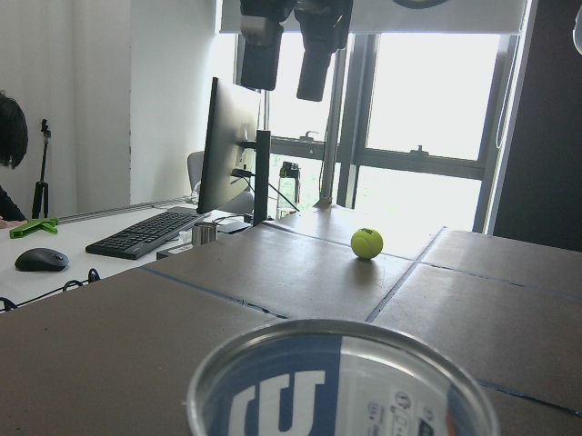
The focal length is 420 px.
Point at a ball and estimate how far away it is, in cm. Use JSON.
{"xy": [366, 242], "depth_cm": 86.5}
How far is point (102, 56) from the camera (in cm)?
220.4
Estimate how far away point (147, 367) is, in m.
0.461
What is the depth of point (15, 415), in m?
0.374
